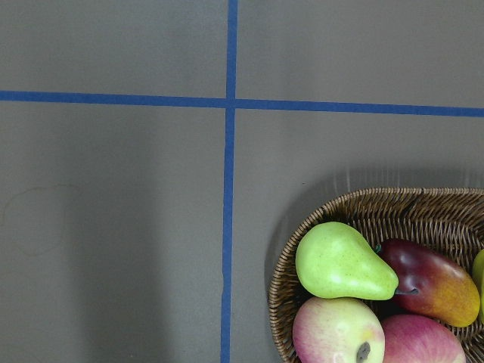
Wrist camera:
The distance separating the wicker basket at [442, 218] and the green pear at [338, 265] is roughly 15.5 cm.
The real-world width of the green pear is close to 7.7 cm.
The green pear sits 30.2 cm from the camera.
Measured from the camera, the closer of the red apple at [416, 339] and the wicker basket is the red apple.
